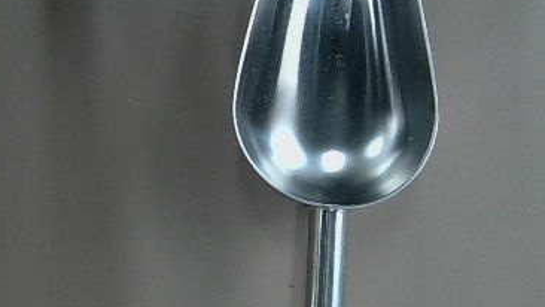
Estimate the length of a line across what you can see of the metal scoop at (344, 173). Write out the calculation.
Actual size ≈ 7.6 cm
Edges: (256, 173), (419, 173)
Apparent size = 419 − 256 = 163 px
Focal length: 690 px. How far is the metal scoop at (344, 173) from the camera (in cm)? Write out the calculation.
Distance = focal length × actual size / apparent size = 690 × 7.6 / 163 = 32.2 cm
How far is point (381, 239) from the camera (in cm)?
36.7
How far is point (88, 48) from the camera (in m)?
0.363
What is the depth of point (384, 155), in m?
0.338
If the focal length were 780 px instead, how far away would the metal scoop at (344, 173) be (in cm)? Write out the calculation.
Distance = focal length × actual size / apparent size = 780 × 7.6 / 163 = 36.4 cm
